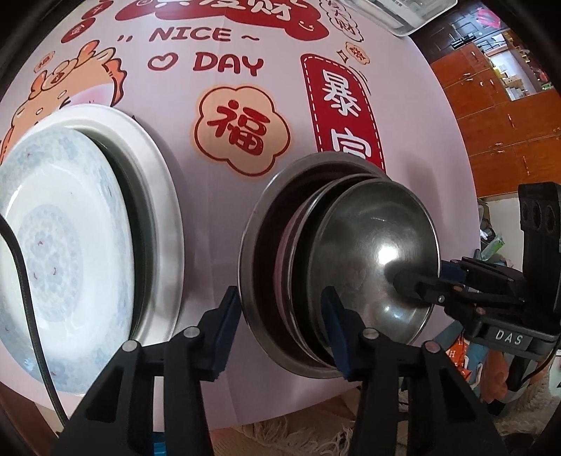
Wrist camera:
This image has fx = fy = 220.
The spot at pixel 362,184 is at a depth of 10.7 centimetres.
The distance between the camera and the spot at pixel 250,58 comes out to 16.3 centimetres.
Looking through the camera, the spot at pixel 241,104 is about 15.7 centimetres away.
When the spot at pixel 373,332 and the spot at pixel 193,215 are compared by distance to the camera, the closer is the spot at pixel 373,332.
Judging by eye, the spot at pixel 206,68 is 14.6 centimetres from the camera.
